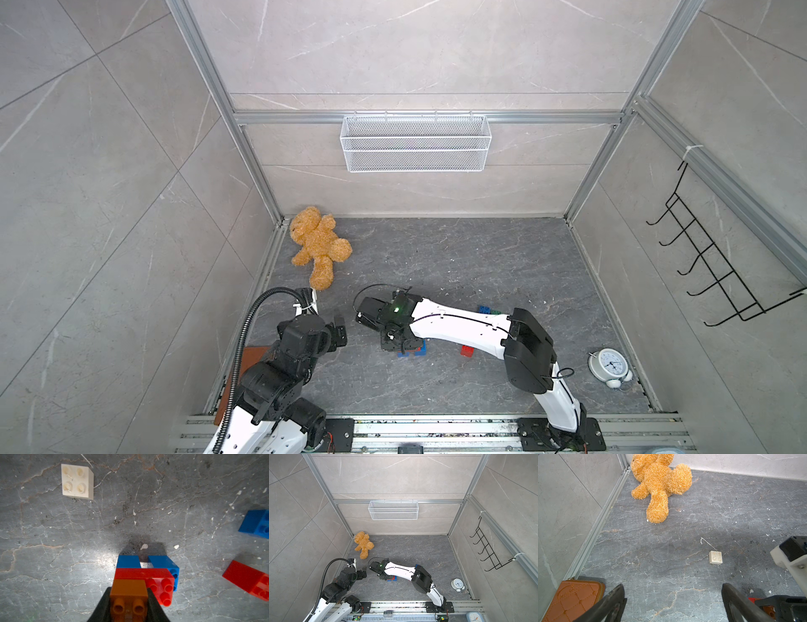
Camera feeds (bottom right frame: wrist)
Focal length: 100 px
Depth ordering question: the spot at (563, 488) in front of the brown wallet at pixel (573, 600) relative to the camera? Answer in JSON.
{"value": false}

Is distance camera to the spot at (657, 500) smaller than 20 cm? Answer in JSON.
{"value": false}

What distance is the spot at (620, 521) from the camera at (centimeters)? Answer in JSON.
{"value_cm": 36.2}

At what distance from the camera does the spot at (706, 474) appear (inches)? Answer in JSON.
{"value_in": 19.4}

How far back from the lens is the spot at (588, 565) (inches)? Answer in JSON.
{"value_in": 11.6}

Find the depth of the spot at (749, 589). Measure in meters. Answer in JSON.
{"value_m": 0.275}

